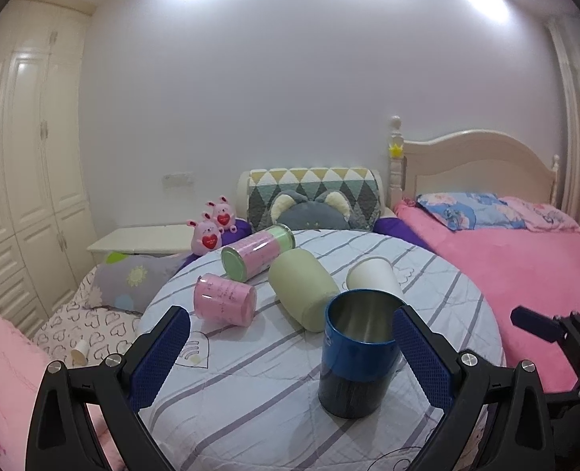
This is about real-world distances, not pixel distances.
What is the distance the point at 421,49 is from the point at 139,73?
1766mm

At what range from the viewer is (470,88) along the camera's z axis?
40.21 inches

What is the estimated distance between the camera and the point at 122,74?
111.6 cm

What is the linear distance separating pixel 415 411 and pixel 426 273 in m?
0.282

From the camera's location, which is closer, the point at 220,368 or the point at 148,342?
the point at 148,342

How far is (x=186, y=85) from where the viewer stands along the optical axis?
116.5 centimetres

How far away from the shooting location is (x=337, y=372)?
15.7 cm

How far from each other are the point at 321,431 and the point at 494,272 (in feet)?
2.564

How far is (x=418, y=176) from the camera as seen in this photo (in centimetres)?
126.4

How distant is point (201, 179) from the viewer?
1.390 m

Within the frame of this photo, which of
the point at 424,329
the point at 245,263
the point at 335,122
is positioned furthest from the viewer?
the point at 335,122

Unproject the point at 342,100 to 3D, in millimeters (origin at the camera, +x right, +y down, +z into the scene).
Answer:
(284, -730, 1159)

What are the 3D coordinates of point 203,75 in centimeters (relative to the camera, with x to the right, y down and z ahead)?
(-49.7, -92.5, 113.9)

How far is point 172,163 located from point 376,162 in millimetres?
1227

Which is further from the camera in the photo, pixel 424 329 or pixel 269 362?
pixel 269 362

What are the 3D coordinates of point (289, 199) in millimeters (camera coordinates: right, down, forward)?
(-5, -163, 1118)

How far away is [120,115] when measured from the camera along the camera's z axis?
48.71 inches

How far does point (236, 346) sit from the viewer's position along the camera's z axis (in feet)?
0.884

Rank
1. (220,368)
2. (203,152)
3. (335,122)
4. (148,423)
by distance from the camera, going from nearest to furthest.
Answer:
(148,423) < (220,368) < (335,122) < (203,152)

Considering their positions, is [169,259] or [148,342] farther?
[169,259]

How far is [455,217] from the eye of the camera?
3.166ft

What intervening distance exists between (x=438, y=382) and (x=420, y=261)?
16.74 inches

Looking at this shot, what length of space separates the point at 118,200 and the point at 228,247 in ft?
5.266
